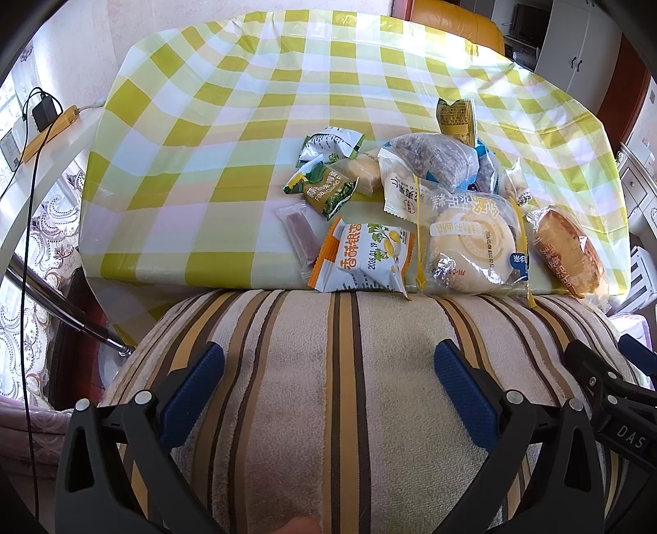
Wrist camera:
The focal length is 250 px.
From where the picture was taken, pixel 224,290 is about 18.1cm away.
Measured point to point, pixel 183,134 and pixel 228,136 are 7.1cm apart.
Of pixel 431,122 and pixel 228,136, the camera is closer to pixel 228,136.
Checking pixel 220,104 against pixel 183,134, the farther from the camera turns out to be pixel 220,104.
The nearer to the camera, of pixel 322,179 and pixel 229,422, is pixel 229,422.
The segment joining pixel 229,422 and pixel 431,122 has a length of 43.0cm.
